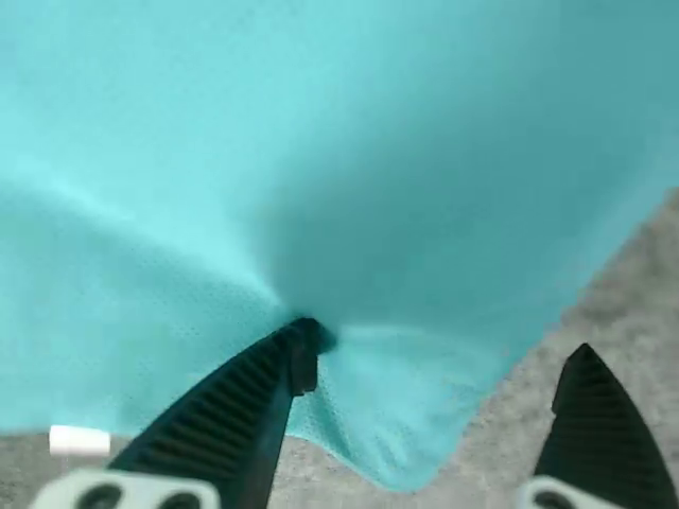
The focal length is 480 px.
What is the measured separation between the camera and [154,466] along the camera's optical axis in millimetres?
80

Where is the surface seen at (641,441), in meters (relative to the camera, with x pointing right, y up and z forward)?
(0.049, -0.031, 0.080)

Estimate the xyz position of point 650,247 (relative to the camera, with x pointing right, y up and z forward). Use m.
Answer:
(0.073, 0.002, 0.117)

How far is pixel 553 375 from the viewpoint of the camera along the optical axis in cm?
14.2

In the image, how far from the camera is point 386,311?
13.3 cm

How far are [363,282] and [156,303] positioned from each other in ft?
0.195

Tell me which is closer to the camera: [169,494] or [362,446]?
[169,494]

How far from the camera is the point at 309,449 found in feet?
0.548

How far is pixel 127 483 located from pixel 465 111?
0.095 m

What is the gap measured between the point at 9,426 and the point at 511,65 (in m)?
0.186

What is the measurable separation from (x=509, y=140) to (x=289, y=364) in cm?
7.4

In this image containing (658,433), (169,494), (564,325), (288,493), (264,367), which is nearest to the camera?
(169,494)

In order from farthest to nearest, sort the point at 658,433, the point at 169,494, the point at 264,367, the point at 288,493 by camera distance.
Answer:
the point at 288,493 > the point at 658,433 > the point at 264,367 > the point at 169,494

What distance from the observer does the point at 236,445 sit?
87 millimetres

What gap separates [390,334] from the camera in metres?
0.137

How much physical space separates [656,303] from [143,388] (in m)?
0.148

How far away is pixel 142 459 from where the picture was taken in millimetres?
80

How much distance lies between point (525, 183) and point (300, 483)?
13.8 centimetres

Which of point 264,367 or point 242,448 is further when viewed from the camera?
point 264,367

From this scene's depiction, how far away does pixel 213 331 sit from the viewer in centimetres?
14.0

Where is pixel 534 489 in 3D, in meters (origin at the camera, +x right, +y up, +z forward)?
(0.028, -0.036, 0.073)

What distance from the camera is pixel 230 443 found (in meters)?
0.087
